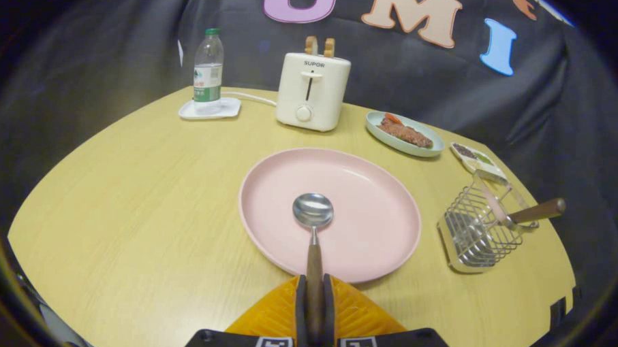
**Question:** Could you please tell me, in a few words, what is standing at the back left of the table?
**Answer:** A plastic bottle

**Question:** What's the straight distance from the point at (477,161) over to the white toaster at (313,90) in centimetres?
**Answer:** 47.0

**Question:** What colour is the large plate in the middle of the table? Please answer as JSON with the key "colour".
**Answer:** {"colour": "pink"}

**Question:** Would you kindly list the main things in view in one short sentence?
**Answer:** There is a bottle, a toaster with bread in it, a dish of food, a plate, a spoon and a wire basket on a table.

